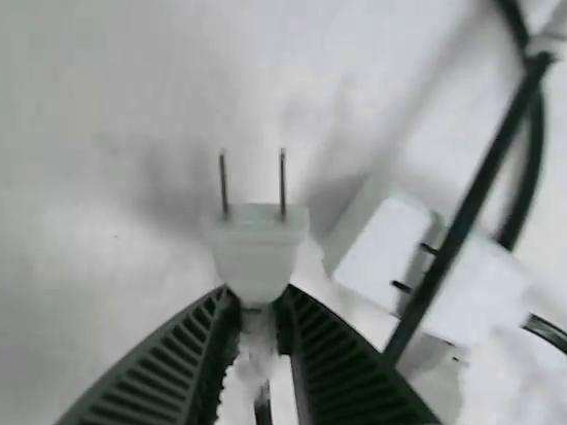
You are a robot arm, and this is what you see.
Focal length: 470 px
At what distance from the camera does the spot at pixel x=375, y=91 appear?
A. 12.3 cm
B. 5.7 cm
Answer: A
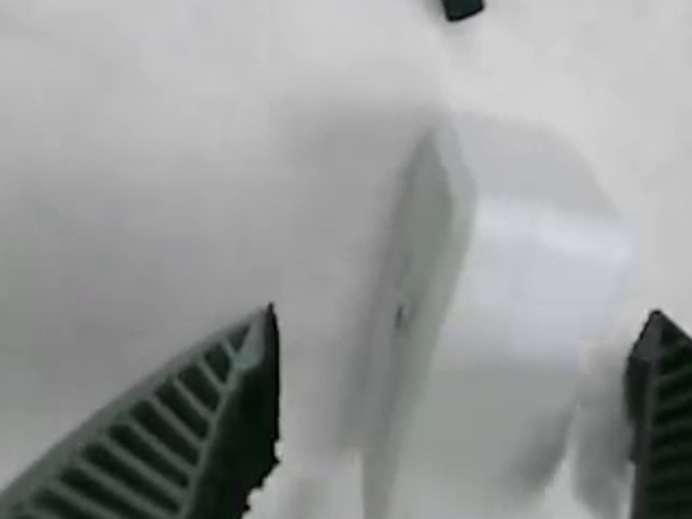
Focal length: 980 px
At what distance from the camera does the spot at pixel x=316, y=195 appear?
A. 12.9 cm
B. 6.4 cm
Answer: A
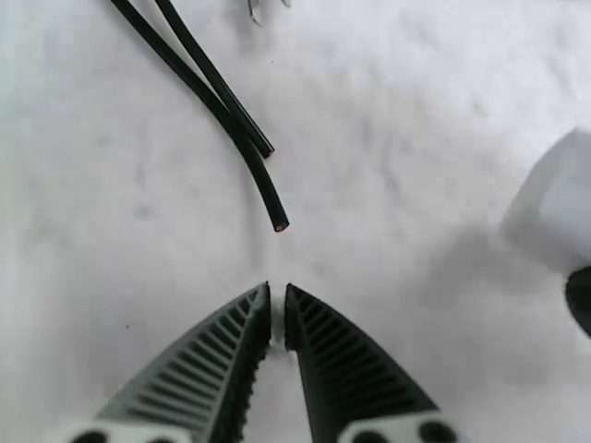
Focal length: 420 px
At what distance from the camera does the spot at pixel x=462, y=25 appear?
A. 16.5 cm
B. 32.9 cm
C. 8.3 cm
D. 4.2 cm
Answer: A
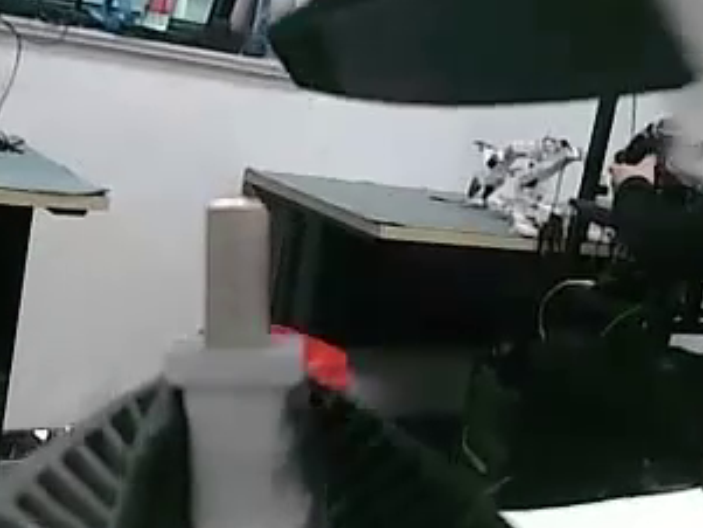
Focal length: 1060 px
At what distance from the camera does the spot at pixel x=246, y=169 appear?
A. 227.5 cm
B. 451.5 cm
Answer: A
